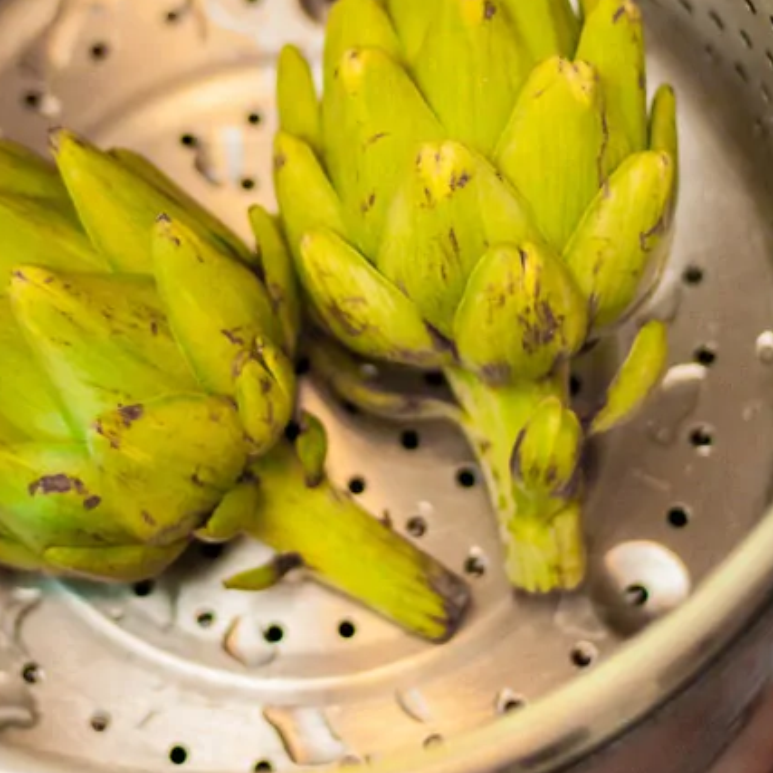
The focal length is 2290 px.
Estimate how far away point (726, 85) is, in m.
0.51
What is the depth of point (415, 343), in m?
0.46
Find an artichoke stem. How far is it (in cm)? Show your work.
Position in the image: (543, 515)
Opposite edges: (475, 375), (558, 591)
Size in the image = √((558 - 475)² + (591 - 375)²) = 231 px
True size ≈ 4.7 cm
Distance = focal length × true size / size in the image = 2290 × 4.7 / 231 = 46.6 cm
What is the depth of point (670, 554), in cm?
49.4
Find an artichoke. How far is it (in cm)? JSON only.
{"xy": [482, 214], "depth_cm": 43.6}
